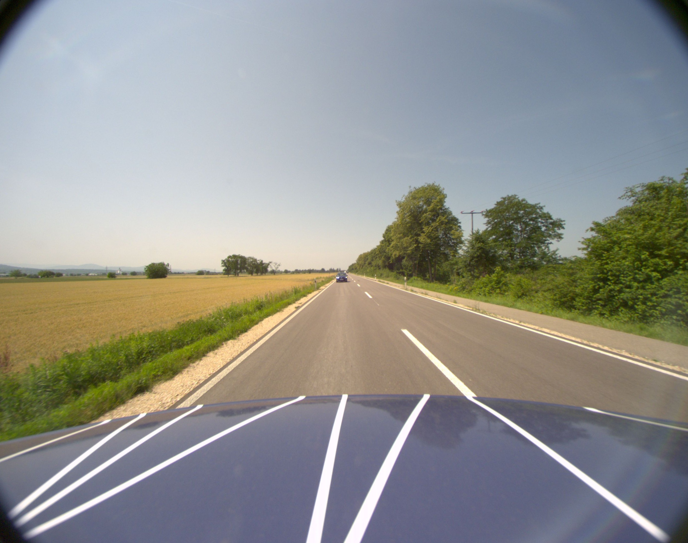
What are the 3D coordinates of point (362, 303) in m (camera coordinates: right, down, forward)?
(0.88, 1.51, 12.57)

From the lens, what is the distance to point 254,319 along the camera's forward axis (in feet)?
29.5

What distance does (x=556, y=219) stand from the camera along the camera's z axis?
40.4 metres

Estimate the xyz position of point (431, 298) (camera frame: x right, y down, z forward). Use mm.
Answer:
(5705, 1616, 16066)

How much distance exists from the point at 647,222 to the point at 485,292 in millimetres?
8557

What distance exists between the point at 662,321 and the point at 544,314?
3.14m

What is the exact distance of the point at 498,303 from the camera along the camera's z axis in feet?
43.7

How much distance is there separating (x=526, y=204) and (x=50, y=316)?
56.3 metres

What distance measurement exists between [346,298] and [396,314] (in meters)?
6.17

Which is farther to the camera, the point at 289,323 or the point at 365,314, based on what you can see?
the point at 365,314

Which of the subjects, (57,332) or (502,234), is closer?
(57,332)

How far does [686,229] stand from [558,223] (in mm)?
42068

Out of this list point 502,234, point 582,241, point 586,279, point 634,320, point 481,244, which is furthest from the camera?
point 502,234

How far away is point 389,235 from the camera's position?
55.0m

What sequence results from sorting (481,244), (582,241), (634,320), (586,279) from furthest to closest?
1. (481,244)
2. (586,279)
3. (582,241)
4. (634,320)

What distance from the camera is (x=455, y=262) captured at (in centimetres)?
3295

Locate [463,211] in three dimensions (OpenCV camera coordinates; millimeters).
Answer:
(21077, -11111, 43228)

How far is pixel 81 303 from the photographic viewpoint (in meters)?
19.5

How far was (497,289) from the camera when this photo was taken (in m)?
16.5

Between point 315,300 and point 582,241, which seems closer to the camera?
point 582,241

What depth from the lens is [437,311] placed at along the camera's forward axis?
9960 millimetres

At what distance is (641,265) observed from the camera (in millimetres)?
7887

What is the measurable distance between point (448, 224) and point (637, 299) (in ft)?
97.1
